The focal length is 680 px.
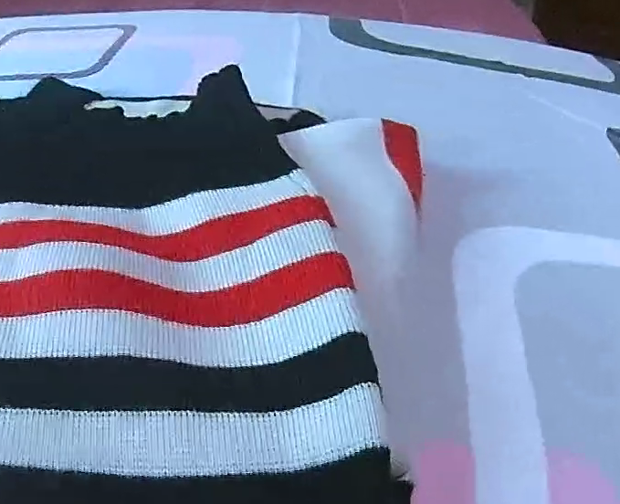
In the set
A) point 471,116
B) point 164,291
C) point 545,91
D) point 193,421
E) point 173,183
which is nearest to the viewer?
point 193,421

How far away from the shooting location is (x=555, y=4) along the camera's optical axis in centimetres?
277.9

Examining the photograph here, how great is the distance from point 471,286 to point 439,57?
289mm

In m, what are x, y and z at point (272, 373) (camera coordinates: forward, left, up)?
(0.201, 0.011, -0.036)

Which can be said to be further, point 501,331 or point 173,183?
point 173,183

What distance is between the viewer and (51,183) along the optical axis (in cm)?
29.2

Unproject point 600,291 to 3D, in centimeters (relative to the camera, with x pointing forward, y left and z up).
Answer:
(26.7, -12.0, -1.2)

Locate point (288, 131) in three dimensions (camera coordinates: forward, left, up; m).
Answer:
(0.337, 0.010, 0.060)

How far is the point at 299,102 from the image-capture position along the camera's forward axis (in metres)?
0.400

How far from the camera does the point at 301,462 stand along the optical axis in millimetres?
176

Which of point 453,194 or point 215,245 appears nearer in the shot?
point 215,245

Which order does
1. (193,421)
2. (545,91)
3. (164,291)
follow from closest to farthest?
(193,421) → (164,291) → (545,91)

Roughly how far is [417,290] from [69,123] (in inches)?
8.27

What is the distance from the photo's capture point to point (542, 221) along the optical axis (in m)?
0.308

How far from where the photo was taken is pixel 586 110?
447 millimetres

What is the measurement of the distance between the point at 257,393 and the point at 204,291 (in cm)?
5.1

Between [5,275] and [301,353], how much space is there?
0.112 metres

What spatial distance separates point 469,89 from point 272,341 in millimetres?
295

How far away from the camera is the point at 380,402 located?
0.622 feet

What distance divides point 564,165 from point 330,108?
0.449ft

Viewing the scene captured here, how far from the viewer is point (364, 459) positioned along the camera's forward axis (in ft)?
0.572

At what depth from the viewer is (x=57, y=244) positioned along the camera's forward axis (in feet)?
0.798

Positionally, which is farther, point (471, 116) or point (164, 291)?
point (471, 116)
